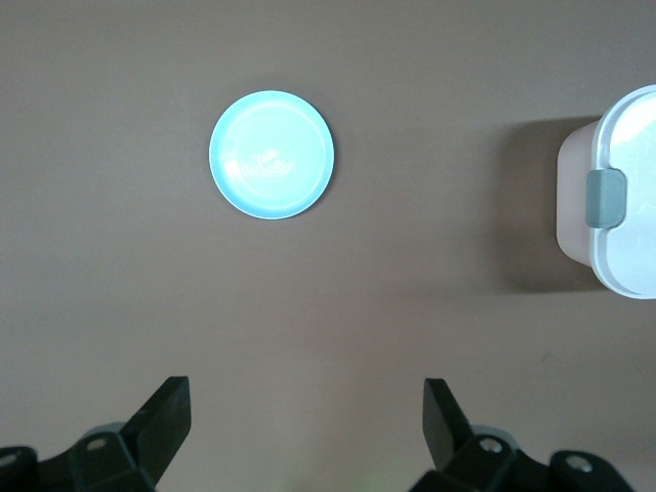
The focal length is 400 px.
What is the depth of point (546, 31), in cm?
55.7
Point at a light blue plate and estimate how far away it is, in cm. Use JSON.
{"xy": [272, 153], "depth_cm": 59.3}
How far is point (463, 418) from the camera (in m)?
0.121
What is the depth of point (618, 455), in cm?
64.2
